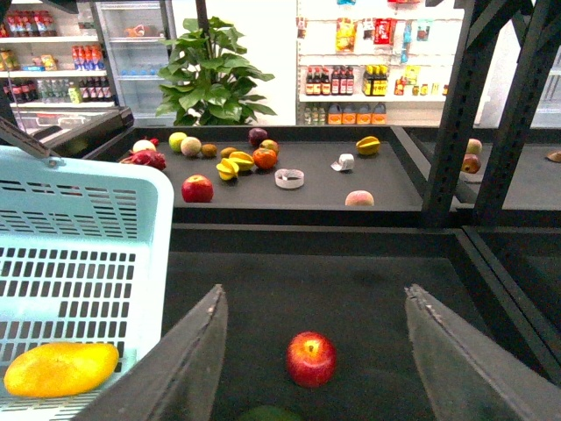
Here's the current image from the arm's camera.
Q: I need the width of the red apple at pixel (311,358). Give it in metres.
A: 0.076 metres
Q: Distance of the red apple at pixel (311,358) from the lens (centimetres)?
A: 52.8 centimetres
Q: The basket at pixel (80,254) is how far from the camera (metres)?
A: 0.502 metres
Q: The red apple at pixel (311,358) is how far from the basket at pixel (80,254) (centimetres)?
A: 37.4 centimetres
